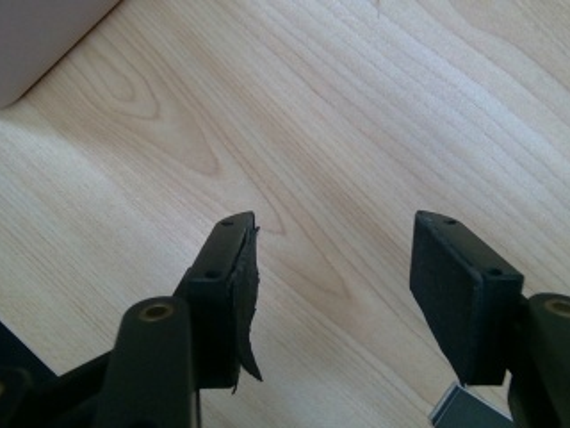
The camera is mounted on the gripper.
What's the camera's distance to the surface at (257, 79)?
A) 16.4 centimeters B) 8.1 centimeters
A

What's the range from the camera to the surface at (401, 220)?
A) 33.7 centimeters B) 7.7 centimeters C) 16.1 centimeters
C

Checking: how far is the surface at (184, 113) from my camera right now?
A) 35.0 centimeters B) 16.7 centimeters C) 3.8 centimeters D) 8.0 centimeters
B

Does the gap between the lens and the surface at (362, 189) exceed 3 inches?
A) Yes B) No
A

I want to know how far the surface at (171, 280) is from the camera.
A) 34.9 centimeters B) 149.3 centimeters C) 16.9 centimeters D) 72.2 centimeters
C

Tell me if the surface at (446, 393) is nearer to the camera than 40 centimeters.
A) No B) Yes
B

